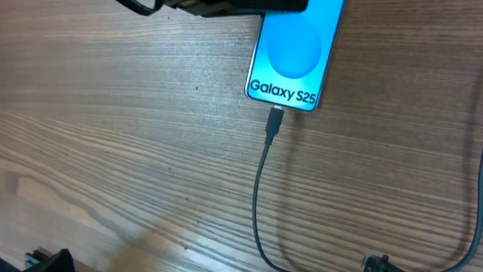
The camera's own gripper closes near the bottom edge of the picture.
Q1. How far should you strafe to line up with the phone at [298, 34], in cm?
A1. right by 6.9 centimeters

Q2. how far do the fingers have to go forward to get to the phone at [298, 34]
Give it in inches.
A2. 8.4 inches

